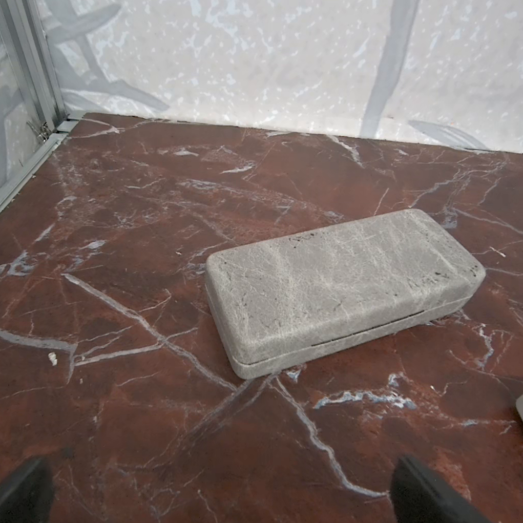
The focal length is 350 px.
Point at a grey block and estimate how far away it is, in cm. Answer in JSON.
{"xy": [307, 294], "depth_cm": 18.9}
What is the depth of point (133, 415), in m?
0.180
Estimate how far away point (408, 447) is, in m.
0.173
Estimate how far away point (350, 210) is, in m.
0.295
